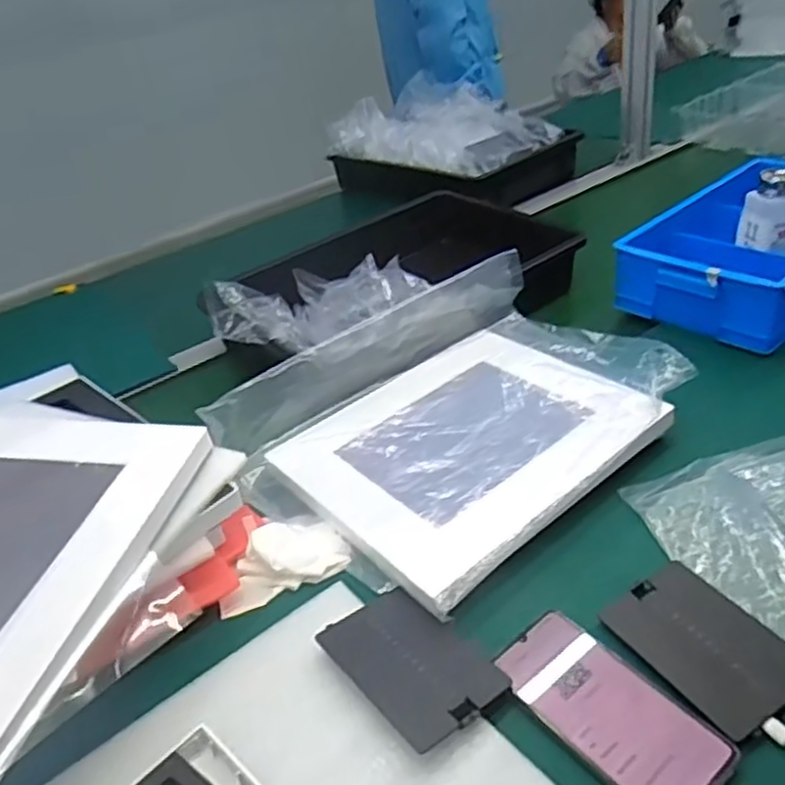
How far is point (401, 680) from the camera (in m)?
0.486
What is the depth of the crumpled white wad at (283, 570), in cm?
59.5
